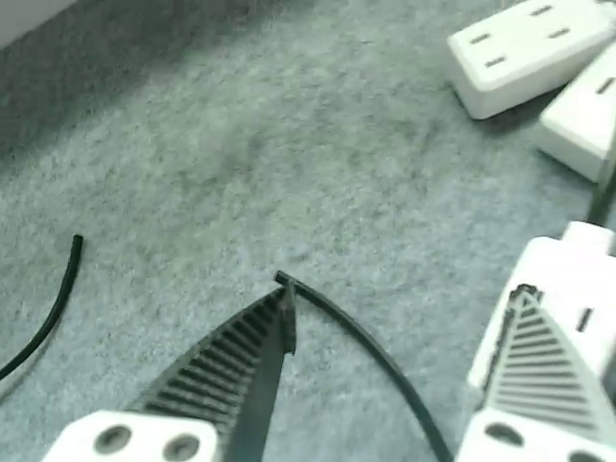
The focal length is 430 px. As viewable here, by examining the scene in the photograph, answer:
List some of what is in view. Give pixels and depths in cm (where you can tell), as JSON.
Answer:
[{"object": "white outlet block", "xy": [567, 280], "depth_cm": 12.0}, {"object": "thin black cord", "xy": [367, 337]}]

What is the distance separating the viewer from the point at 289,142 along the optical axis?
19.7 cm

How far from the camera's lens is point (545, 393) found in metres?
0.082

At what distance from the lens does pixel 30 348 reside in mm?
210

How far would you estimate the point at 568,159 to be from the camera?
14.3cm

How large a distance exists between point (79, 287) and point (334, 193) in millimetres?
137

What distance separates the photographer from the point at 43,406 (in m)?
0.202

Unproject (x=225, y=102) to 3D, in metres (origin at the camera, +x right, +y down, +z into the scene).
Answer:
(-0.042, -0.065, 0.220)

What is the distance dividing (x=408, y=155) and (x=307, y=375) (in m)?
0.094

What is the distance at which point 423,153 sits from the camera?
0.171 metres

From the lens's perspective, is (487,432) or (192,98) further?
(192,98)

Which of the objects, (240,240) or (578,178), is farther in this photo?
(240,240)

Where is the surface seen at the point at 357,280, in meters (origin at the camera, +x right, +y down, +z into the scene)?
(0.019, 0.019, 0.165)

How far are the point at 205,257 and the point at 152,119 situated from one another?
91 mm

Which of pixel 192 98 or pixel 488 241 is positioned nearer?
pixel 488 241

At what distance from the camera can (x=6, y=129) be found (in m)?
0.286

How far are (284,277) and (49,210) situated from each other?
154 millimetres

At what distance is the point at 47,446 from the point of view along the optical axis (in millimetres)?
195
